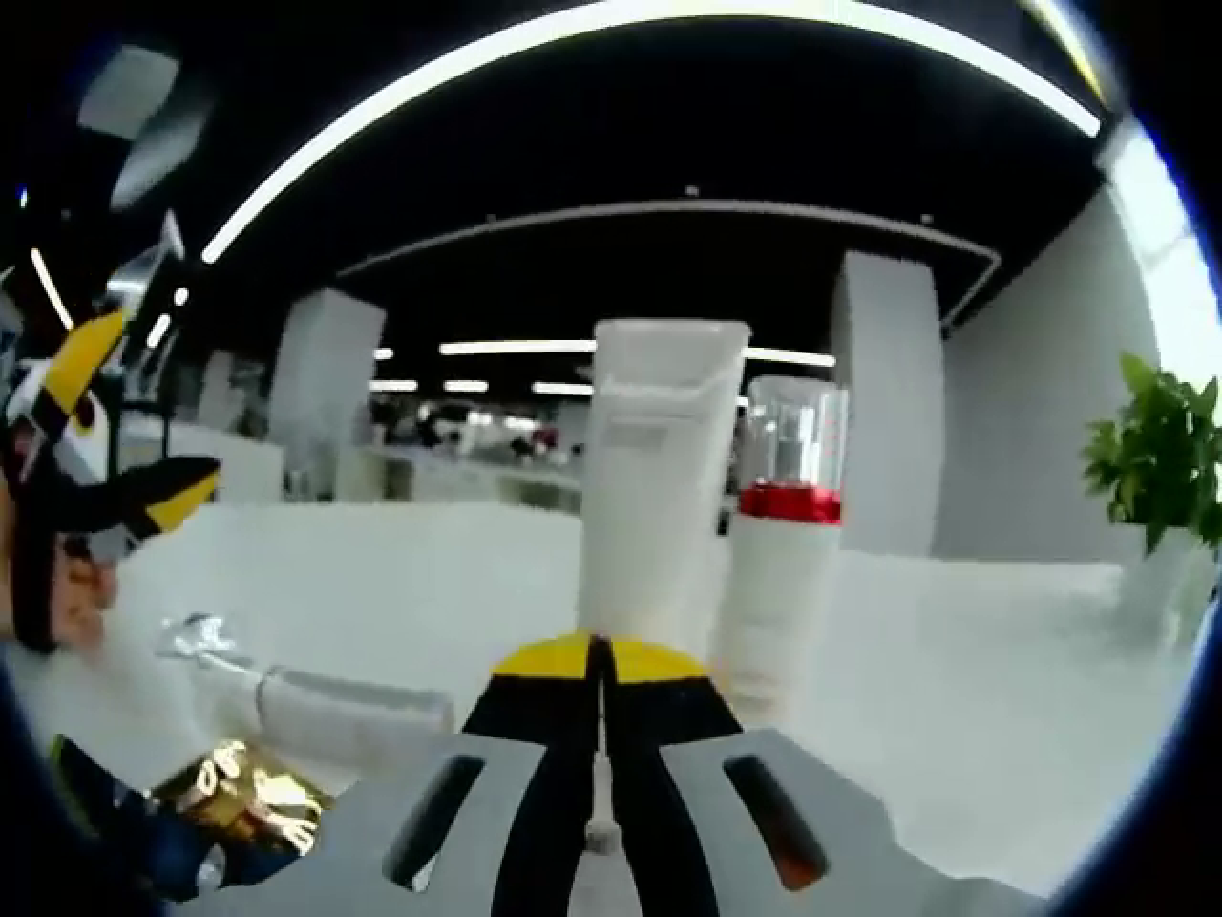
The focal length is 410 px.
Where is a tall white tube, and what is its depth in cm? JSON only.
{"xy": [669, 377], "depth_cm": 13.6}
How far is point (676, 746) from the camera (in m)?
0.059
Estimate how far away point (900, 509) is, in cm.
208.5
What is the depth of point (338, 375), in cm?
339.7
